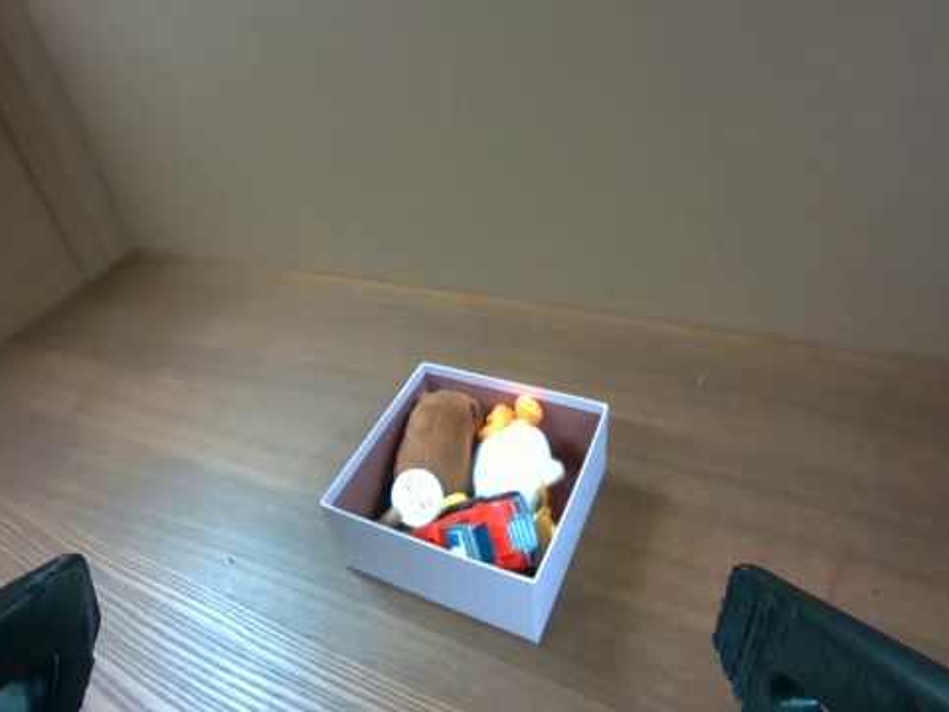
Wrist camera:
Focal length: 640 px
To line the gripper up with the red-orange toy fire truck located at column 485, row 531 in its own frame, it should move 4.9 centimetres to the right and 25.8 centimetres down.
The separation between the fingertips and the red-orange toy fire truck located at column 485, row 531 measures 41.6 centimetres.
